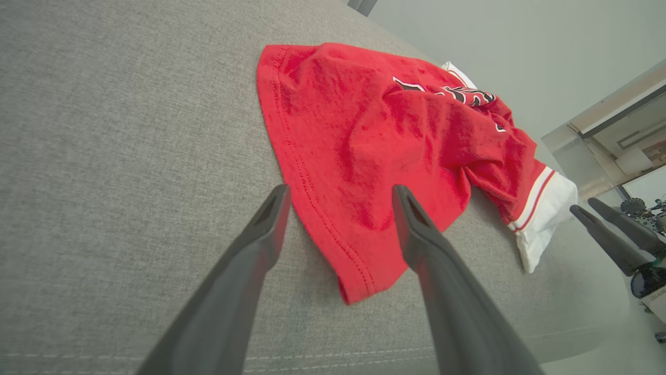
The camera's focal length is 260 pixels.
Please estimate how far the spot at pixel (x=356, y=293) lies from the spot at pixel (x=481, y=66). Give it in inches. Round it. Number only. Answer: 37
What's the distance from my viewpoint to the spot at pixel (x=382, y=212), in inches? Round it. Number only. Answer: 7
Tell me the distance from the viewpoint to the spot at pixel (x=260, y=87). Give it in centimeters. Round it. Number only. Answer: 19
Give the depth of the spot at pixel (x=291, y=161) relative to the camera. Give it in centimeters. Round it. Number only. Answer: 17
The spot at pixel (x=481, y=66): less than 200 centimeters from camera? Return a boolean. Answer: True
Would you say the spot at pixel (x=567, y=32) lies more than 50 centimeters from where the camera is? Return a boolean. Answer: True
